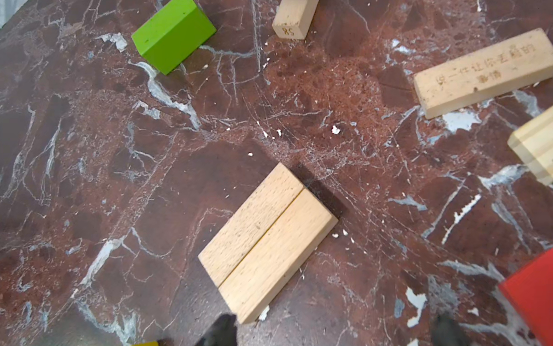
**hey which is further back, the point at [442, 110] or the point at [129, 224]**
The point at [129, 224], I'd say.

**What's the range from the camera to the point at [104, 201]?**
Its depth is about 11.1 inches.

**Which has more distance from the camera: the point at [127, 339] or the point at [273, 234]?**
The point at [127, 339], by depth.

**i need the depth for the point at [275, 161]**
The camera is 8.7 inches from the point at [275, 161].

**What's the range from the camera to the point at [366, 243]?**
Around 7.0 inches.

